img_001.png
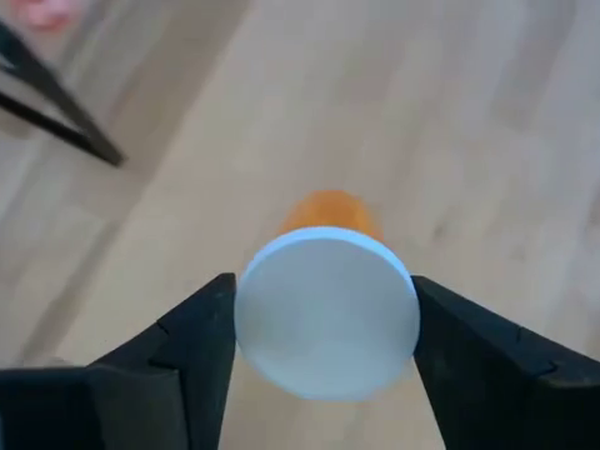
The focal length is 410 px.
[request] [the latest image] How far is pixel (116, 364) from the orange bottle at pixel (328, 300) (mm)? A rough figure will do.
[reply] approximately 50 mm
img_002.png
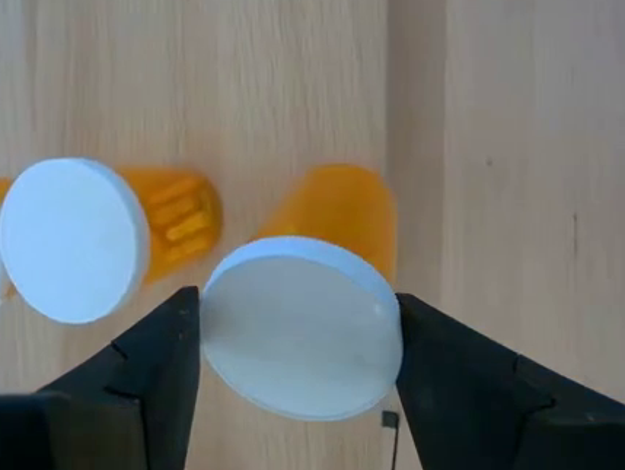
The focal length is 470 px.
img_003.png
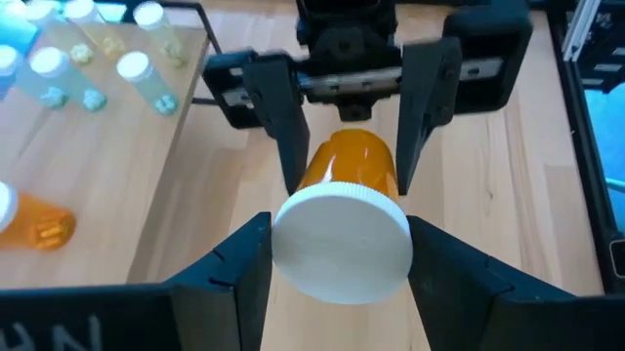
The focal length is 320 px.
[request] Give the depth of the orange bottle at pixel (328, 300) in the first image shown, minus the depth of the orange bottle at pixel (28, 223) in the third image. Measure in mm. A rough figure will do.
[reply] -139 mm
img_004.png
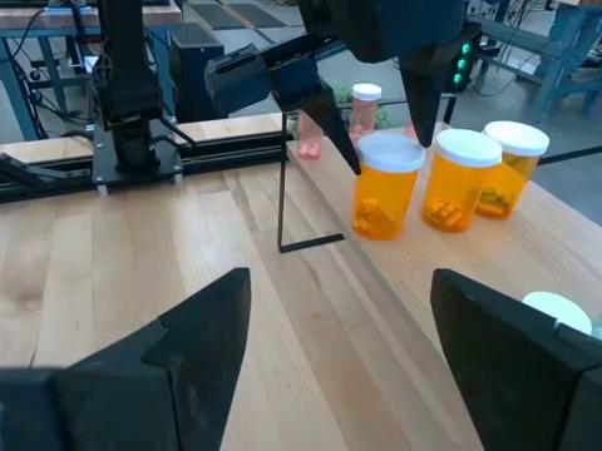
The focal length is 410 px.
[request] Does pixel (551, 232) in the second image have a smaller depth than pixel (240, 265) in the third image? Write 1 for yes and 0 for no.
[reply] 0
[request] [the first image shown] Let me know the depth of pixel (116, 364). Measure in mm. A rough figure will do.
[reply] approximately 59 mm
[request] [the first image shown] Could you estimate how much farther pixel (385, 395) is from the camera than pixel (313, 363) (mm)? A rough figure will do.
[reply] approximately 244 mm
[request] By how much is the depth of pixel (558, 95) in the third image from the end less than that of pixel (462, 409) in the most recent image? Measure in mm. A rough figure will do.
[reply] 66 mm
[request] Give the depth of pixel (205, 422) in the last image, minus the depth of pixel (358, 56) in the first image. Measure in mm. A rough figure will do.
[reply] -288 mm
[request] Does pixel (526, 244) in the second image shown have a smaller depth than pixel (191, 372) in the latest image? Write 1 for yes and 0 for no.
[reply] 0
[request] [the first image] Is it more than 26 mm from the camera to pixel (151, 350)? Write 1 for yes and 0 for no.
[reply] 1
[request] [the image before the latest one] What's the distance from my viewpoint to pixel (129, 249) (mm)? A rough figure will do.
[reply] approximately 269 mm
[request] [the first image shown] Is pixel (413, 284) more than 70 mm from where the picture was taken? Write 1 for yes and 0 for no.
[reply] 1
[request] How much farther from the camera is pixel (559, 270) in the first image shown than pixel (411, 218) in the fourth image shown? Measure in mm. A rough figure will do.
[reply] 72 mm
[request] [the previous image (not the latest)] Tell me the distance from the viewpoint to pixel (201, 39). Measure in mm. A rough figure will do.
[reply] approximately 351 mm
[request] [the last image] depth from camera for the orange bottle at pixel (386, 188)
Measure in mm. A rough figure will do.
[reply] approximately 278 mm
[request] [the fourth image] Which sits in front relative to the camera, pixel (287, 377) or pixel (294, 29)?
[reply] pixel (287, 377)
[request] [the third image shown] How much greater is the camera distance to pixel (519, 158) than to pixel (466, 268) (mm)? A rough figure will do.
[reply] approximately 380 mm
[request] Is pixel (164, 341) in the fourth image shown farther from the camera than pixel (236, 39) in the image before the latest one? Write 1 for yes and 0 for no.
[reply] 0
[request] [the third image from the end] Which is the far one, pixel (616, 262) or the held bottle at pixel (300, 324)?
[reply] pixel (616, 262)
